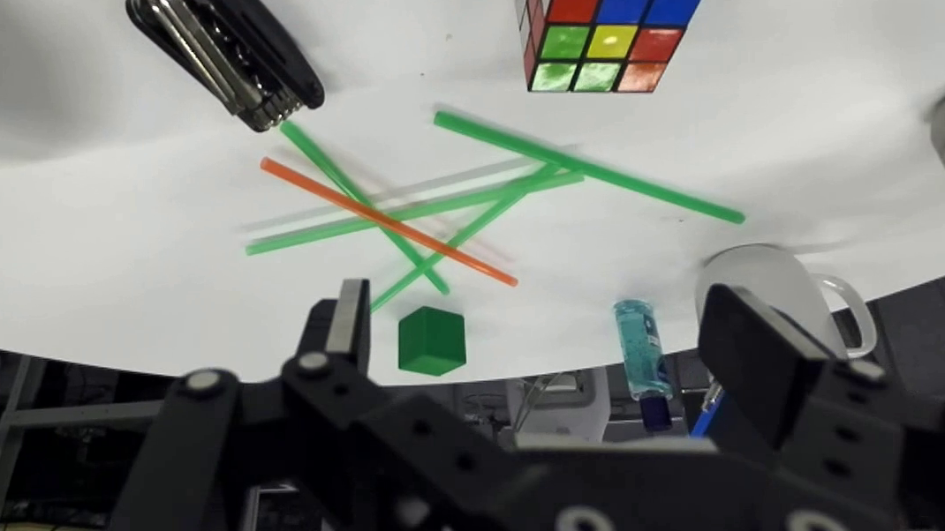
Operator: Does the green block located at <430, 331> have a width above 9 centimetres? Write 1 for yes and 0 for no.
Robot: 0
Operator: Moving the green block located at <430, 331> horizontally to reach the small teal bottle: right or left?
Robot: Right
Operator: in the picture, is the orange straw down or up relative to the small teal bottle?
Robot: Up
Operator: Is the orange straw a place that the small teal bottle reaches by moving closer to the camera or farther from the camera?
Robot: Closer
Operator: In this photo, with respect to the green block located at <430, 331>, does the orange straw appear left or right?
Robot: Left
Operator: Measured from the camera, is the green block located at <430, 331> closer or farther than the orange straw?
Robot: Farther
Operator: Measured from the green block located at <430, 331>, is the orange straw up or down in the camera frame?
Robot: Up
